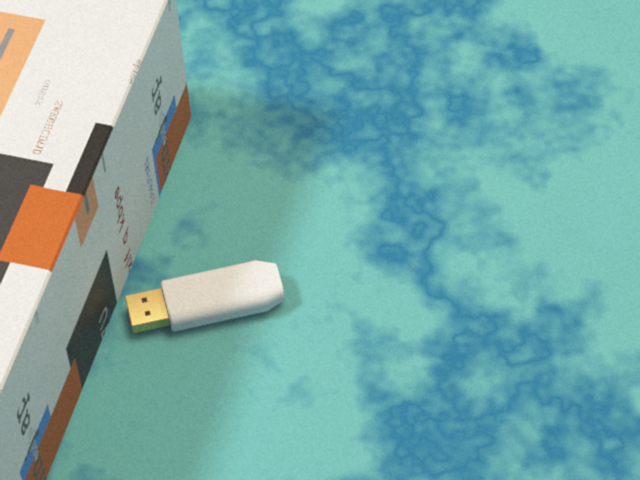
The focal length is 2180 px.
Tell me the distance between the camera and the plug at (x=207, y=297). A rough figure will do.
approx. 686 millimeters

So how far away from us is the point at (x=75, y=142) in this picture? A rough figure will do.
approx. 652 millimeters

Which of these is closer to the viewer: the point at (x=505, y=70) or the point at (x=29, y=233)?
the point at (x=29, y=233)

